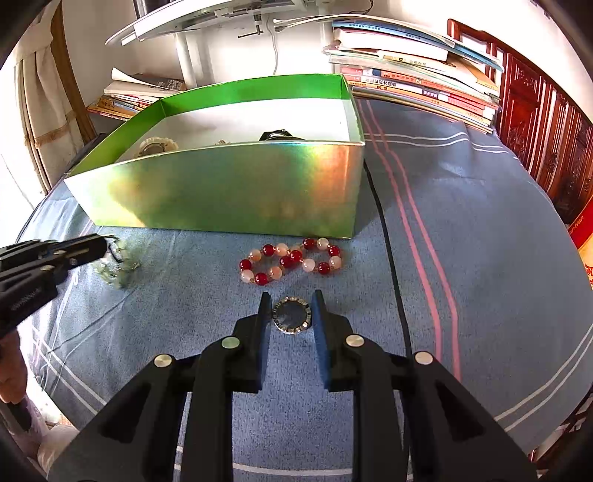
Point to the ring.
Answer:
(291, 315)

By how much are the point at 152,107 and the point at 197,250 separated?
0.849ft

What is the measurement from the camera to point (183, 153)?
0.112m

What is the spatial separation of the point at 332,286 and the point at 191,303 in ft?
0.299

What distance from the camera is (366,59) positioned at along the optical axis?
25.1 centimetres

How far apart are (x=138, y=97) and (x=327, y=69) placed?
45.3 cm

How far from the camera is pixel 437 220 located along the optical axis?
0.159 m

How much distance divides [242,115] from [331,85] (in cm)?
12.8

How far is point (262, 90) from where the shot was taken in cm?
24.7

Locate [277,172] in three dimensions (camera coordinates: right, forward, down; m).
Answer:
(-0.008, 0.118, -0.037)

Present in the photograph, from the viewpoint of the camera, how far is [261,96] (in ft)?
0.836

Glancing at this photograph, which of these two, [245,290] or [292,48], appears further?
[292,48]

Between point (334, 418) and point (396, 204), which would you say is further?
point (396, 204)

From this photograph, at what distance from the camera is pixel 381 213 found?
0.167 metres

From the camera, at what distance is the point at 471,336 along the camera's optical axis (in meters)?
0.099

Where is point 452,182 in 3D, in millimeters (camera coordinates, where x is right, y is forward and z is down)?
(164, 187, -60)

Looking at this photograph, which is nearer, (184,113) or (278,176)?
(278,176)

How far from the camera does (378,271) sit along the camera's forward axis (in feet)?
0.453
